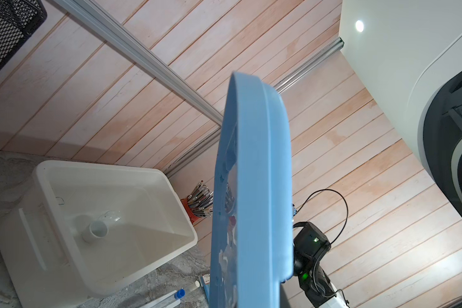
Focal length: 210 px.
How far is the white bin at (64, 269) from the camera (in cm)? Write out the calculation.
True size ≈ 23.5 cm
Opposite edges: (61, 161), (118, 290)
Apparent size = √((118 - 61)² + (290 - 161)²) = 141 px
Distance = focal length × true size / apparent size = 210 × 23.5 / 141 = 35.0 cm
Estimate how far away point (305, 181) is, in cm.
91.7
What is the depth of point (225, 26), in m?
0.553
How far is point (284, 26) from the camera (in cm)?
67.3
